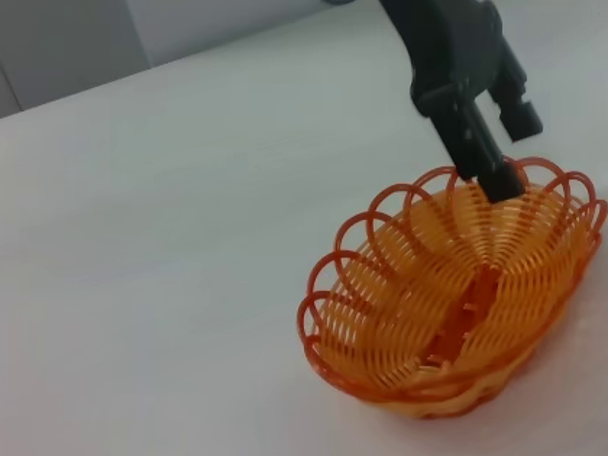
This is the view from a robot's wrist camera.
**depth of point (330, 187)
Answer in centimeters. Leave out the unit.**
57.7

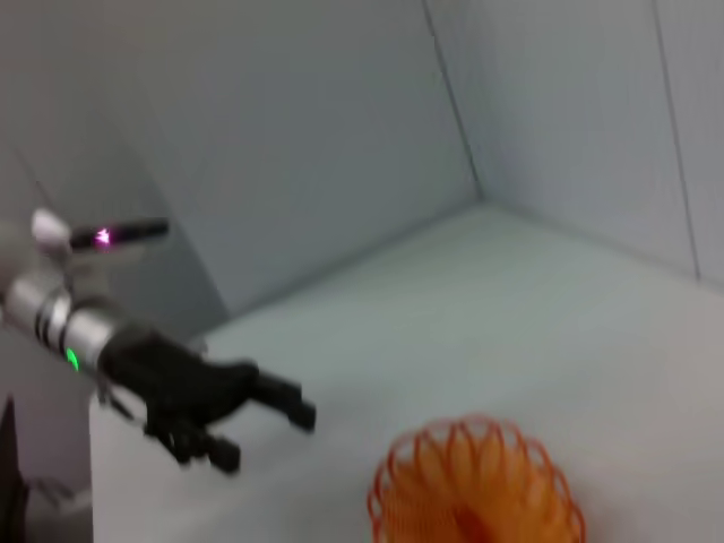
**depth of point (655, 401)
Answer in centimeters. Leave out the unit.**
52.3

